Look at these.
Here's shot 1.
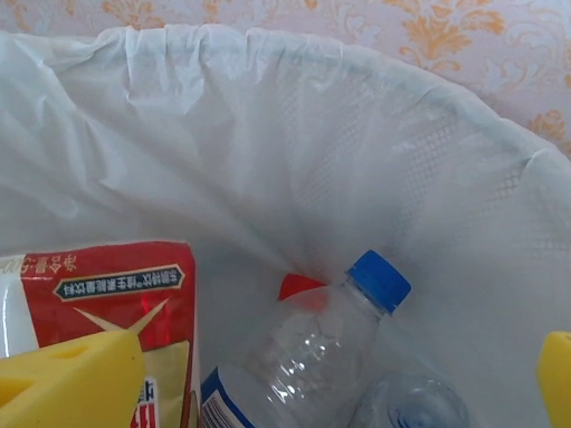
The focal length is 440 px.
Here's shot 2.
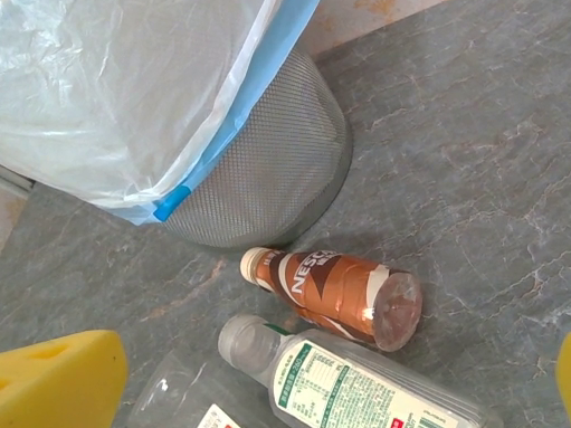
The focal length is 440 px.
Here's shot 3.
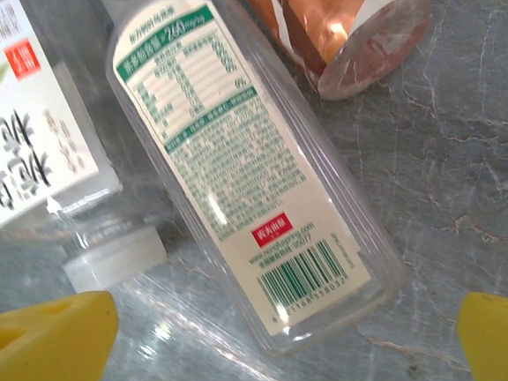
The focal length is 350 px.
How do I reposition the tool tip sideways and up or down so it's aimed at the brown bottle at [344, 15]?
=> 0.019 meters to the right and 0.071 meters up to line up with the brown bottle at [344, 15].
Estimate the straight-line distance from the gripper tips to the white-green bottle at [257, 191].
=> 0.037 meters from the fingertips.
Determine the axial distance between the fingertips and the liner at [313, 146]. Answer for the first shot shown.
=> 0.127 meters.
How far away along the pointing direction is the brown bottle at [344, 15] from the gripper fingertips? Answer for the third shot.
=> It's 0.054 meters.
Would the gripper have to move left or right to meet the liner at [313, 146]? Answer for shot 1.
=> Left, that's it.
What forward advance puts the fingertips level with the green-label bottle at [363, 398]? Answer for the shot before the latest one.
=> 0.098 meters forward.
